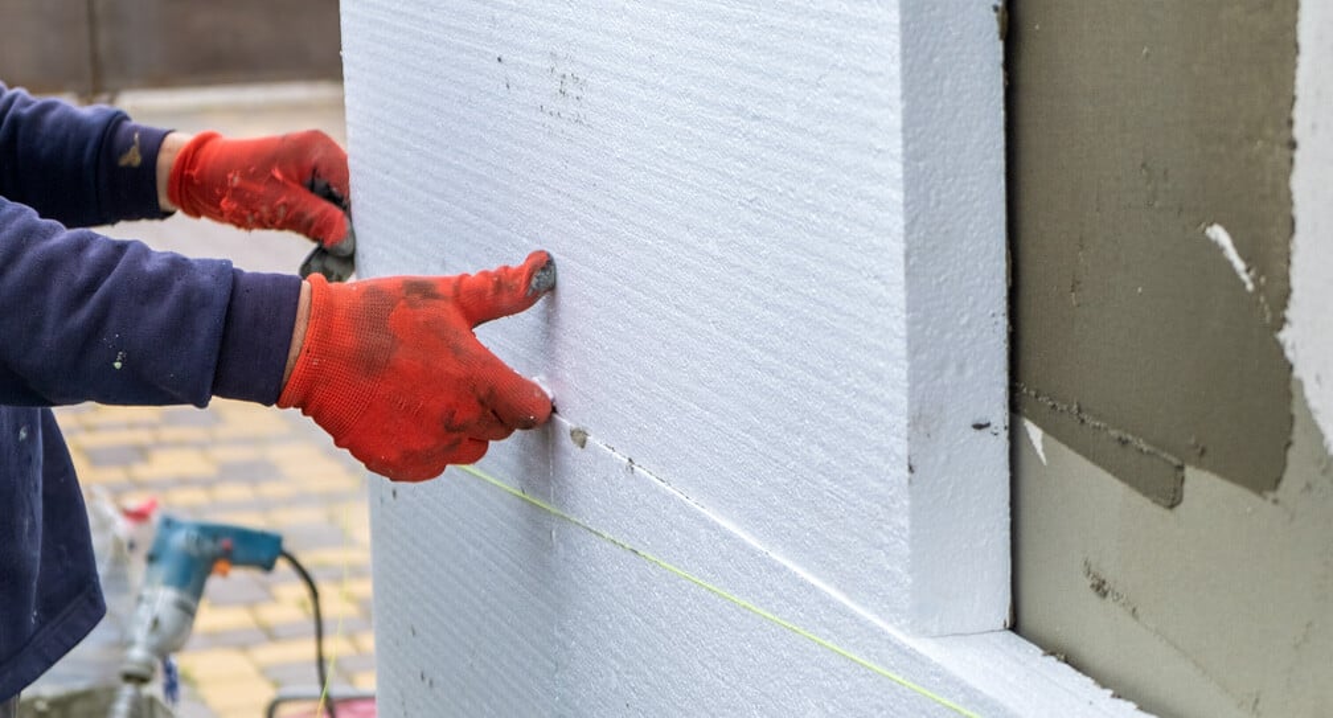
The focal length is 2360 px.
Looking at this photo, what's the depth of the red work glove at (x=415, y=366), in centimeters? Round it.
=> about 130 centimeters
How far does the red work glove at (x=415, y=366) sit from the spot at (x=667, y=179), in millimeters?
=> about 213 millimeters
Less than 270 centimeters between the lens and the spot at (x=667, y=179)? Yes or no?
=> yes
